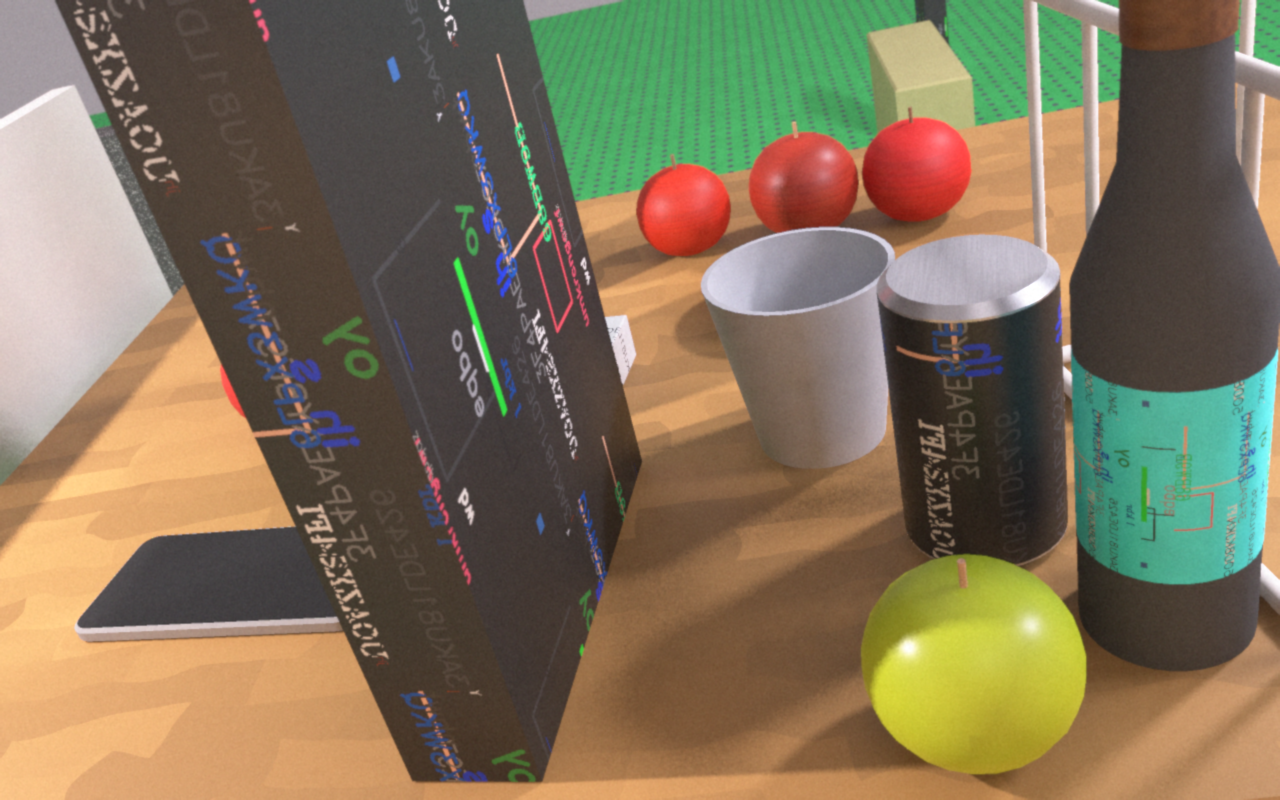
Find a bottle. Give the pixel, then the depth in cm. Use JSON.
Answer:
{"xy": [1173, 357], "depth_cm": 33.6}

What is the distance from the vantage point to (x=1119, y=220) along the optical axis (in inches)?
13.23

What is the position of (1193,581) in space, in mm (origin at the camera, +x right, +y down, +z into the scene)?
(183, 60, 377)

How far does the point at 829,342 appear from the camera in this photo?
50.1cm

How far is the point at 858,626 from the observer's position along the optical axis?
17.74 inches

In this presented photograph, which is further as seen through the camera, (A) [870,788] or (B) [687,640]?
(B) [687,640]

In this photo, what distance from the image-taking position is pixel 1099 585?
40.1cm

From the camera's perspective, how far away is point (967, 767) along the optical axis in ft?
1.175

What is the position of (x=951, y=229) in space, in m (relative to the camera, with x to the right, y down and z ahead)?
(0.202, -0.111, 0.742)

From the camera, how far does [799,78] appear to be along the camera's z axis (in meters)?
3.312

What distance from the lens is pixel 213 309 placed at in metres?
0.329

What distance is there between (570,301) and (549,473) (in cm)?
8.4

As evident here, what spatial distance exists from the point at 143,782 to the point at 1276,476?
0.481m

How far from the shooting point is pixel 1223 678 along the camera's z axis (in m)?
0.391

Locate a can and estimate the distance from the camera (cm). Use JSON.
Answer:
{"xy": [977, 396], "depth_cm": 41.5}

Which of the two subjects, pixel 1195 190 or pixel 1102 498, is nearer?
pixel 1195 190

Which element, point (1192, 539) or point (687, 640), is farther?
point (687, 640)

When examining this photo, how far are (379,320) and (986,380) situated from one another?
217mm

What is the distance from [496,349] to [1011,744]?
8.45 inches
